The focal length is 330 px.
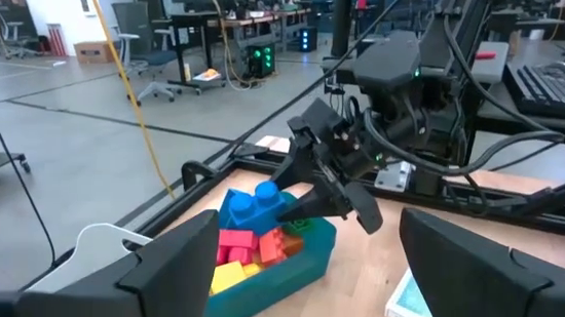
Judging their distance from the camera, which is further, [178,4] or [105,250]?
[178,4]

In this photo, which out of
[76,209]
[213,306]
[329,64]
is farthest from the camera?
[76,209]

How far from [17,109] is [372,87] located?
486.3 cm

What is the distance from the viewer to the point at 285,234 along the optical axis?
1.410 feet

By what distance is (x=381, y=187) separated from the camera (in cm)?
57.8

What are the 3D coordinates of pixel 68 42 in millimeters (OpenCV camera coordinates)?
(-3781, -2050, 5770)

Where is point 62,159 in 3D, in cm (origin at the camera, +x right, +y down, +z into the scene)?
(-180.5, 0.8, 267.3)

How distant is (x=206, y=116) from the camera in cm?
357.5

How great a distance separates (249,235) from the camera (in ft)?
1.232

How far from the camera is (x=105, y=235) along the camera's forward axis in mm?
393

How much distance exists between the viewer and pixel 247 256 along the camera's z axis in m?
0.367

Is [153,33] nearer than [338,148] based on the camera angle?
No

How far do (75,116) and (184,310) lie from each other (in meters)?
4.231

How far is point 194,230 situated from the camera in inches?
3.48

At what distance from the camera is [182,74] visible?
174.08 inches

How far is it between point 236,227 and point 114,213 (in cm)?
188.7

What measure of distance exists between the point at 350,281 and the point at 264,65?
16.094ft

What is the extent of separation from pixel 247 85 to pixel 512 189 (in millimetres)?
4370

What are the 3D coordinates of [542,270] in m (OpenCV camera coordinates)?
(0.051, 0.022, 0.065)

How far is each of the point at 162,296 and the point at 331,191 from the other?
11.57 inches

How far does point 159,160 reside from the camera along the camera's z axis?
2.652 meters

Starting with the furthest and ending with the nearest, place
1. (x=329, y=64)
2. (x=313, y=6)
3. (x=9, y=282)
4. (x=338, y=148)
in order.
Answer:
(x=313, y=6) > (x=9, y=282) > (x=329, y=64) > (x=338, y=148)

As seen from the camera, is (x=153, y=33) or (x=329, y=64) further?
(x=153, y=33)
